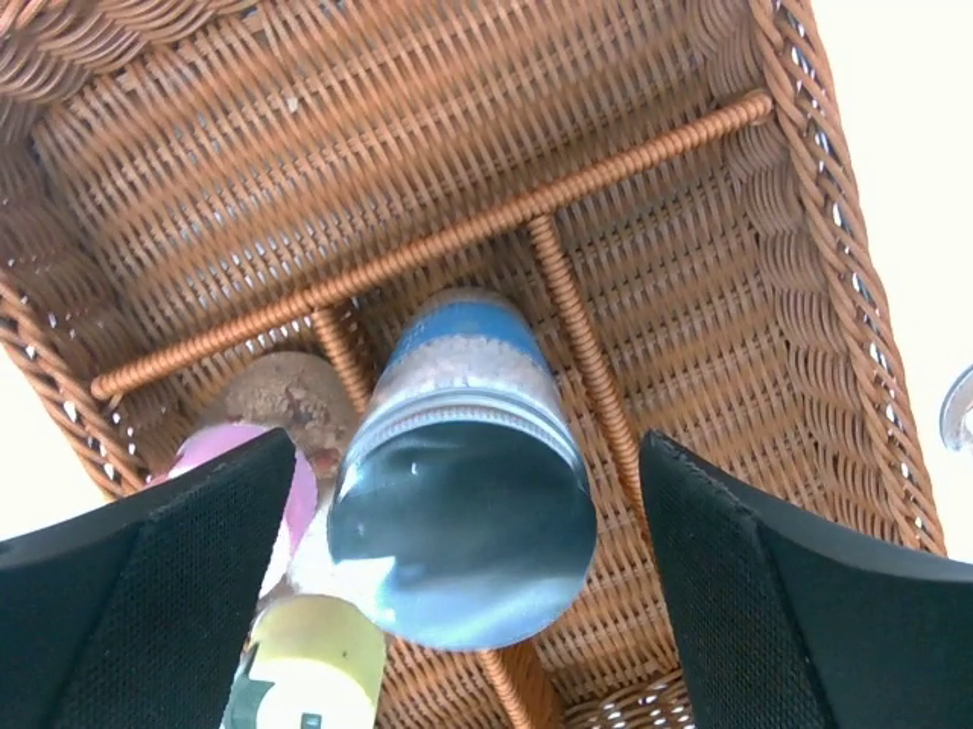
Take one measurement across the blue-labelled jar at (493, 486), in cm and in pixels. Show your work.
Real span ≈ 5.5 cm
Opposite edges: (360, 426), (595, 533)
Span in the image = √((595 − 360)² + (533 − 426)²) = 258 px
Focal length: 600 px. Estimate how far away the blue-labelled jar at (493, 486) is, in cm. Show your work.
Distance from the camera = focal length × real span ÷ span in the image = 600 × 5.5 ÷ 258 = 12.8 cm
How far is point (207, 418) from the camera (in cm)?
25.5
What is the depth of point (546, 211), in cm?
20.1
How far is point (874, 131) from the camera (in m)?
0.256
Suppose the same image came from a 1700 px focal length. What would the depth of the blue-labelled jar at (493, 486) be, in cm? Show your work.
Distance from the camera = focal length × real span ÷ span in the image = 1700 × 5.5 ÷ 258 = 36.2 cm
